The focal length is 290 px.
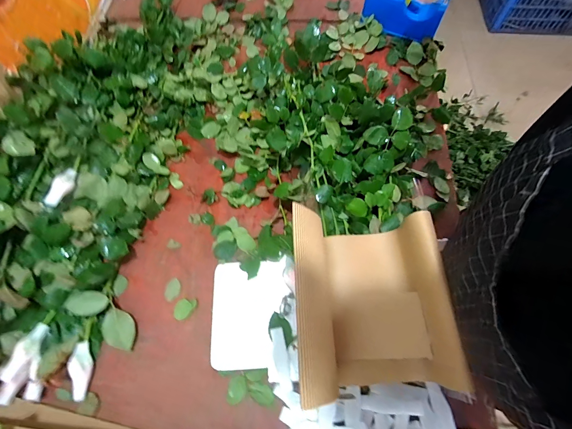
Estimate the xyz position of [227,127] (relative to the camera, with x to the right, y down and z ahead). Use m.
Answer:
(-0.132, -0.197, 0.666)

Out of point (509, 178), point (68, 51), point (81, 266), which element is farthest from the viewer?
point (68, 51)

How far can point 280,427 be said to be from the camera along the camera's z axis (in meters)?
0.455

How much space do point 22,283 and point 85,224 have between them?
5.37 inches

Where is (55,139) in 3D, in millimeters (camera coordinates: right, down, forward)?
(-456, -148, 584)

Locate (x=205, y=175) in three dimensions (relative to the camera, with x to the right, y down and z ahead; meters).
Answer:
(-0.176, -0.086, 0.642)

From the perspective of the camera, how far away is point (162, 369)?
497mm

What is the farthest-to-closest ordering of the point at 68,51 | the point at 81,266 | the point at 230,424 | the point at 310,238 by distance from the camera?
the point at 68,51 > the point at 81,266 > the point at 230,424 > the point at 310,238

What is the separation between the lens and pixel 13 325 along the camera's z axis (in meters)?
0.500

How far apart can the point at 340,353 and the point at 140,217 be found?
44.2cm

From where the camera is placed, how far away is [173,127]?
673mm

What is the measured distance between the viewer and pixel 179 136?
682 mm

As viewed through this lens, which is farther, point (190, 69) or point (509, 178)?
point (190, 69)

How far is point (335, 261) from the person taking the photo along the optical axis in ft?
1.499

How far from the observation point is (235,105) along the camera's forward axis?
2.272 feet

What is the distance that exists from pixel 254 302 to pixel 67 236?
360mm

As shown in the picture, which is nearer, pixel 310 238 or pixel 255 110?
pixel 310 238

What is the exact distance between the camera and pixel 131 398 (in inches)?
19.14

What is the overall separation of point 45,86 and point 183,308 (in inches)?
20.60

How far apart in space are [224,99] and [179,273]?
431 millimetres

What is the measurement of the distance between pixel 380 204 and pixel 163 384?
18.50 inches

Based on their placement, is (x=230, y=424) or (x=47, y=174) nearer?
(x=230, y=424)

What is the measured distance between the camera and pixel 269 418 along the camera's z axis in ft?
1.518
